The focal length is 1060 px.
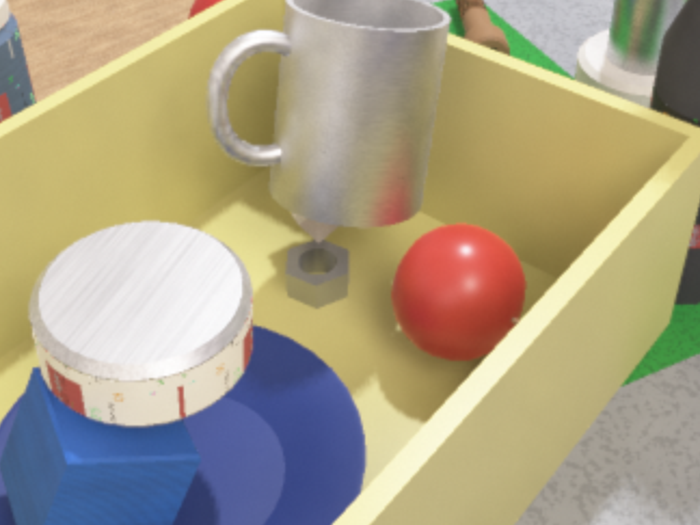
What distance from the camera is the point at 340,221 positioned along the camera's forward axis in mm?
497

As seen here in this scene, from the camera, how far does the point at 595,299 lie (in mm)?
416

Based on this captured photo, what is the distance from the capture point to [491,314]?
485mm

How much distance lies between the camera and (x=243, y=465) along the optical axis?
47.6 centimetres

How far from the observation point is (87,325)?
1.299ft

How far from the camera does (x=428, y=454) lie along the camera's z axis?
1.112ft

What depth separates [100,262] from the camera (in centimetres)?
42.0

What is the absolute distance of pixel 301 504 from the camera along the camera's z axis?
45.4 centimetres

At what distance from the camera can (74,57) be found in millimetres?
2362
